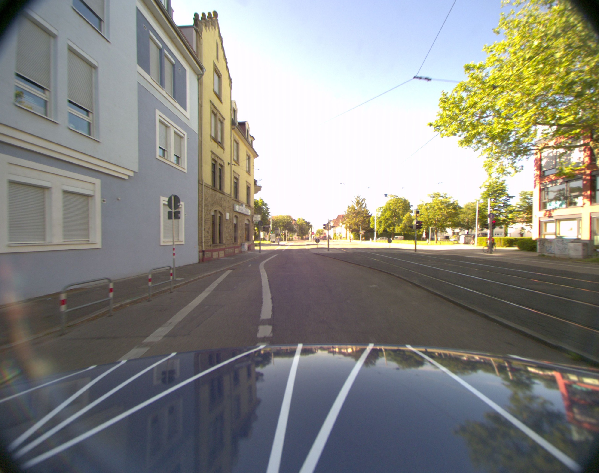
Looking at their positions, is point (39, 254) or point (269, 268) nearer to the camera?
point (39, 254)

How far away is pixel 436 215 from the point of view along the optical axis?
111 feet

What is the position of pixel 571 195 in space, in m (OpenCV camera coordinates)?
(22.90, -3.66, 17.81)

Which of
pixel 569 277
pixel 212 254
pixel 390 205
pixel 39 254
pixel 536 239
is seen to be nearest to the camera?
pixel 39 254

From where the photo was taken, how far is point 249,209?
22.9m

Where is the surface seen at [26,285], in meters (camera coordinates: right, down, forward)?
(-6.82, 1.15, 5.23)

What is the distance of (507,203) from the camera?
3428cm

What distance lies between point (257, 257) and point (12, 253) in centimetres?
1318

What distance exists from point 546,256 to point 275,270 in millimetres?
20157

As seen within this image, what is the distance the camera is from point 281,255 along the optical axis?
19415 mm

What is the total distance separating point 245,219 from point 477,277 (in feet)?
61.9

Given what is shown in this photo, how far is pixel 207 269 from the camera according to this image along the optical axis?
37.0 ft

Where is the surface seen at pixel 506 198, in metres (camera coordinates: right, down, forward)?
(33.39, -6.48, 34.05)

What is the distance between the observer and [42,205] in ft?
18.4

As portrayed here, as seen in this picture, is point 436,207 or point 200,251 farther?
point 436,207

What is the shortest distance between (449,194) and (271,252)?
31.9m

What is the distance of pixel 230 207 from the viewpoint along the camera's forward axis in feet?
57.9

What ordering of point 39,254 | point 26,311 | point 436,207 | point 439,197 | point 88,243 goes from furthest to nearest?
point 439,197
point 436,207
point 88,243
point 39,254
point 26,311

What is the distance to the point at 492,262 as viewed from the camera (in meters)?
13.2

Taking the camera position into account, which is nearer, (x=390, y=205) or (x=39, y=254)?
(x=39, y=254)

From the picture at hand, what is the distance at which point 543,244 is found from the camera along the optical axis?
15.8m

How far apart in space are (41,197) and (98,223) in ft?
4.86

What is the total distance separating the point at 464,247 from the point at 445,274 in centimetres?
2558
